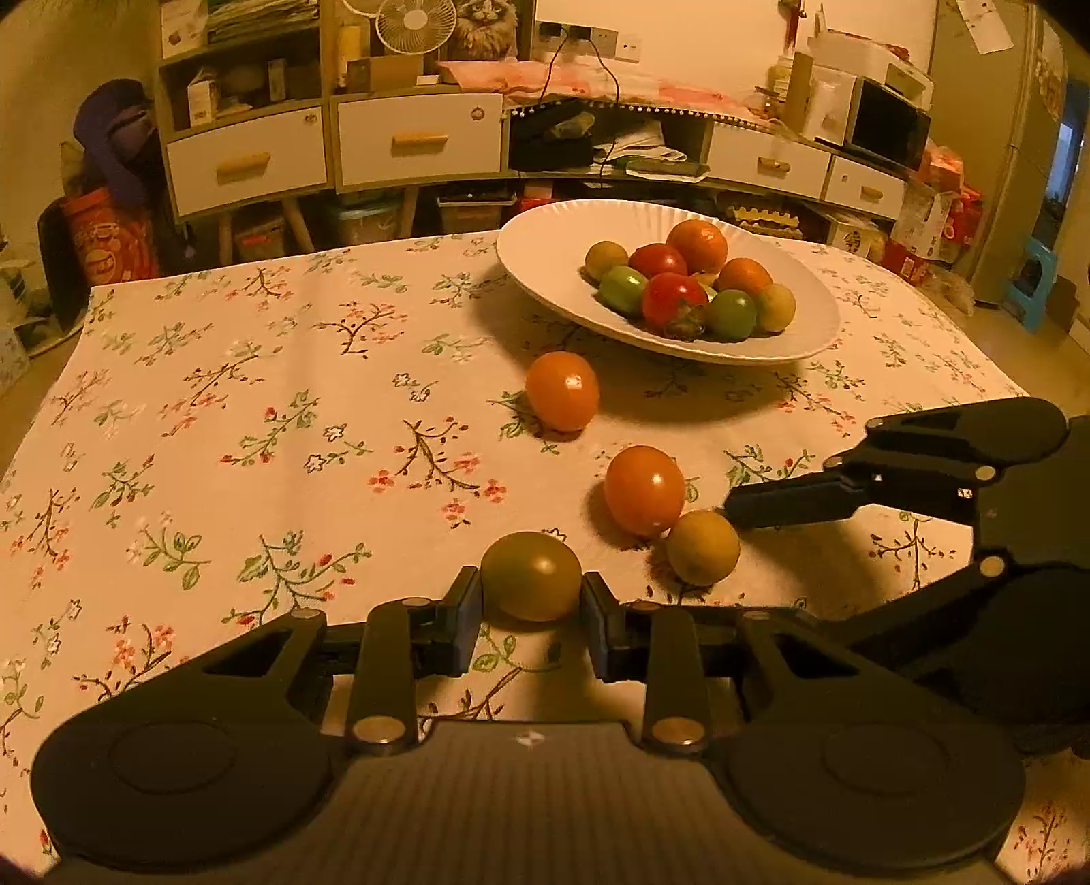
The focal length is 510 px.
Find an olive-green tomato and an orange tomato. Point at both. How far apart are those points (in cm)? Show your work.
Olive-green tomato: pixel (531, 576), depth ~ 14.8 cm
Orange tomato: pixel (645, 483), depth ~ 17.5 cm
Gap in the image plane ~ 4.8 cm
Depth gap = 17.5 - 14.8 = 2.7 cm
Total distance = sqrt(gap in the image plane**2 + depth gap**2) = sqrt(4.8**2 + 2.7**2) = 5.5 cm
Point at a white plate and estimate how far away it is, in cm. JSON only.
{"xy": [543, 244], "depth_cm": 29.9}
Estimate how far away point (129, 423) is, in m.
0.209
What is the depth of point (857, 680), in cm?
6.2
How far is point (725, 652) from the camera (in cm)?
8.6
